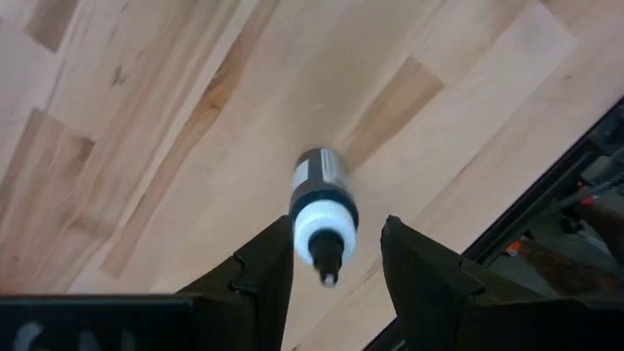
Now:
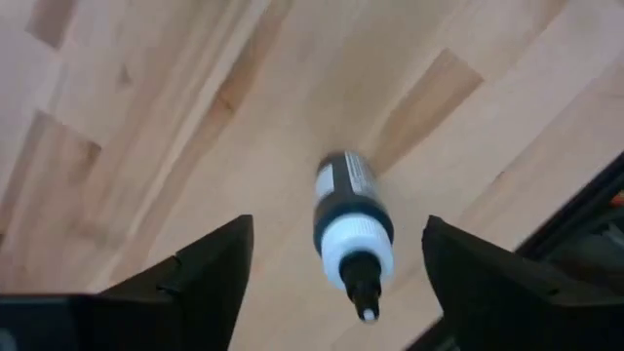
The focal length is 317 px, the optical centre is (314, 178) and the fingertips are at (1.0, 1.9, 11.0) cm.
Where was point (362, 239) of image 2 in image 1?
[329, 220]
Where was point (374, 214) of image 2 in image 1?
[342, 201]
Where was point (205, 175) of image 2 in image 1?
[192, 169]
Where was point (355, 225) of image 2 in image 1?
[324, 209]
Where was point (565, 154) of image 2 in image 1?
[514, 156]
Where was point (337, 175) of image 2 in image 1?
[312, 168]
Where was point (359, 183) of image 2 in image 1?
[330, 175]
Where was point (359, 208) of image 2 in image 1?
[329, 195]
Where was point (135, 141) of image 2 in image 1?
[126, 137]
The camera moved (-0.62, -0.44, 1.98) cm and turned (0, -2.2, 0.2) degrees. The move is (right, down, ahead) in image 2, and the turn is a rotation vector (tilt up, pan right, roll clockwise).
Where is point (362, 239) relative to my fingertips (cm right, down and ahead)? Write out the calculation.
Same point in image 1: (329, 220)
Lens distortion: small
Without the rotation = (329, 220) rotated by (0, 2.2, -0.2) degrees = (341, 220)
Parallax in x = 341 - 362 = -21 px
Pixels from centre = 341 - 314 = 27 px
Depth = (focal length * move right - pixels from centre * move ahead) / parallax = (317 * (-0.62) - 27 * 1.98) / (-21) = (-196.54 - 53.46) / (-21) = -250 / (-21) = 11.9 cm
Right of the camera = (x - centre x) * depth / focal length = (362 - 314) * 11.9 / 317 = 1.8 cm
Down from the camera = (y - centre y) * depth / focal length = (239 - 178) * 11.9 / 317 = 2.3 cm
From the fingertips = (right, down, depth) - fingertips = (1.8, 2.3, 11.9) - (1.0, 1.9, 11.0) = (0.8, 0.4, 0.9) cm
Would closing now pinch that exact spot? maybe
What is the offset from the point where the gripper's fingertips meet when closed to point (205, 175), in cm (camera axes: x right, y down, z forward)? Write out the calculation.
Same point in image 1: (192, 169)
Lens distortion: small
Without the rotation = (192, 169) rotated by (0, 2.2, -0.2) degrees = (206, 170)
Parallax in y = 170 - 175 = -5 px, too small to triangulate
Estimated depth ≈ 21.0 cm
Right of the camera = (x - centre x) * depth / focal length = (205 - 314) * 21.0 / 317 = -7.2 cm
Down from the camera = (y - centre y) * depth / focal length = (175 - 178) * 21.0 / 317 = -0.2 cm
From the fingertips = (right, down, depth) - fingertips = (-7.2, -0.2, 21.0) - (1.0, 1.9, 11.0) = (-8.2, -2.1, 10.0) cm
Would closing now pinch that exact spot? no
